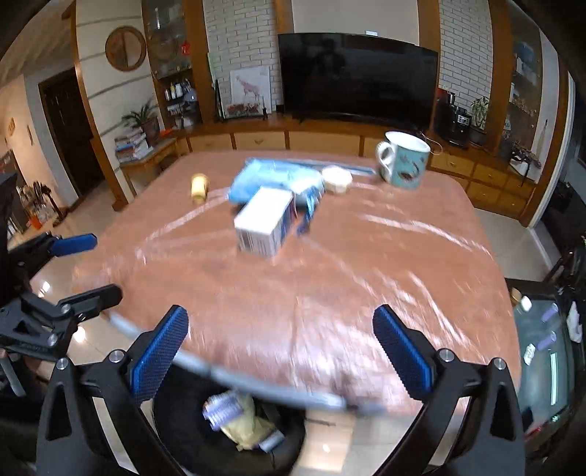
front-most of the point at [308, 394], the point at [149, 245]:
the point at [308, 394]
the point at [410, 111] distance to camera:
135.5 centimeters
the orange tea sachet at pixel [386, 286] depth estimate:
not in the image
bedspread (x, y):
not in frame
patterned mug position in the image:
[403, 159]
